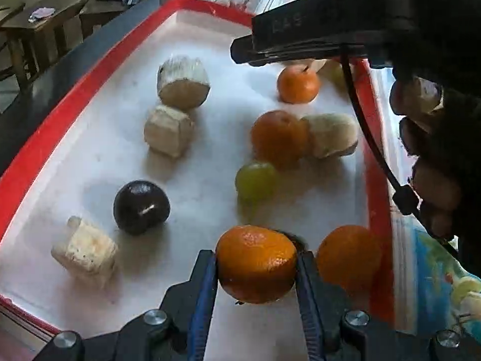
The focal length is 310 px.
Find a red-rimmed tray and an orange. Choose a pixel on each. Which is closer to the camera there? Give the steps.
Red-rimmed tray: pixel (24, 161), depth ~ 13.5 cm
Orange: pixel (256, 263), depth ~ 11.2 cm
Comparison: 11.2 < 13.5
Closer to the camera: orange
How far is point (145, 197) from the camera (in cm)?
14.2
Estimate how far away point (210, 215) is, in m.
0.17
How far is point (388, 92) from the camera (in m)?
0.30
